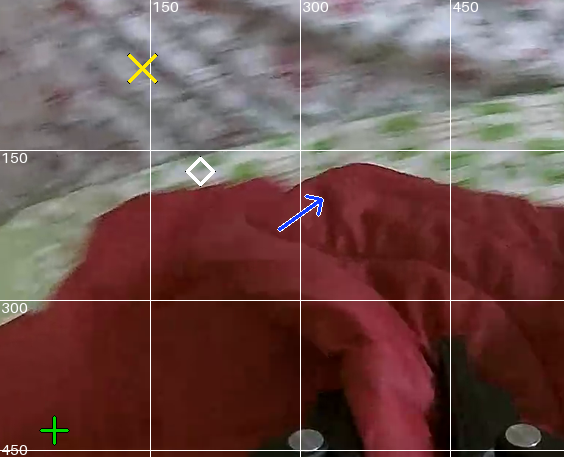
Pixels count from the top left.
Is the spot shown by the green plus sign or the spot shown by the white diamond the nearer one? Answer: the spot shown by the green plus sign
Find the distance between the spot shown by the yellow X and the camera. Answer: 426 mm
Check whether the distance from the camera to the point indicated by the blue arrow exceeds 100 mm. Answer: yes
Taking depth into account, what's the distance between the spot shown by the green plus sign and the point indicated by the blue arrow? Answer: 203 mm
